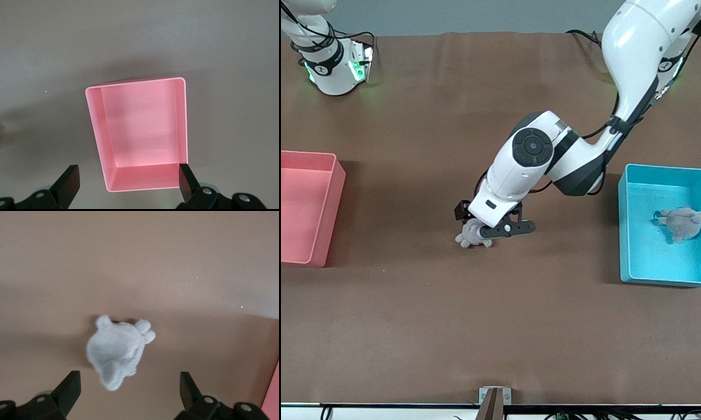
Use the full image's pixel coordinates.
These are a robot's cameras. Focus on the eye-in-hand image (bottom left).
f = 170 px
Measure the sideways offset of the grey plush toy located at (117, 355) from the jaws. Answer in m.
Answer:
Left 0.023m.
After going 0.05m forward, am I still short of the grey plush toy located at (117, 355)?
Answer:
Yes.
